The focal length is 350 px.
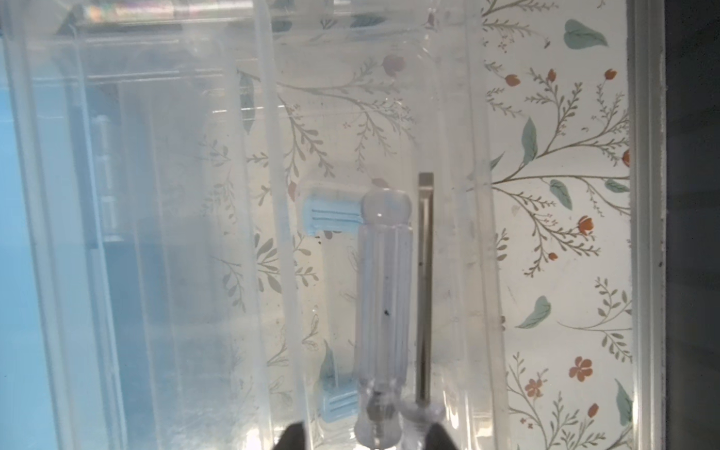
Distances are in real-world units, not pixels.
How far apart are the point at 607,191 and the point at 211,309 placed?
276mm

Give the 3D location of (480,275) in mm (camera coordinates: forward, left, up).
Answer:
(232, -81, -32)

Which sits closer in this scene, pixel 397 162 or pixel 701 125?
pixel 397 162

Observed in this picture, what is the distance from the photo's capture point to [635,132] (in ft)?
0.79

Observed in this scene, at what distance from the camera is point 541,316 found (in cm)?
23.4

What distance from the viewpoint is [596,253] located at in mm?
237

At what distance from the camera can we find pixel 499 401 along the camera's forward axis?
0.23 meters

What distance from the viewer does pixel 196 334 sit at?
0.22 metres

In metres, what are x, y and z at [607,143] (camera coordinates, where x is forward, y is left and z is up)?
(0.240, -0.171, 0.052)

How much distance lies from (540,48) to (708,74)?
135 mm

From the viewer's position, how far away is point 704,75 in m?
0.26

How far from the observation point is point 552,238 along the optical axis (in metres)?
0.24

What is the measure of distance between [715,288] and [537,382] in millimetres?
154

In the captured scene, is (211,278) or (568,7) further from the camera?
(568,7)

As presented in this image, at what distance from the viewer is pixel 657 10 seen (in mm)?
286

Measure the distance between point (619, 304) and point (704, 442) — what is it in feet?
0.46

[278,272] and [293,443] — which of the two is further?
[278,272]
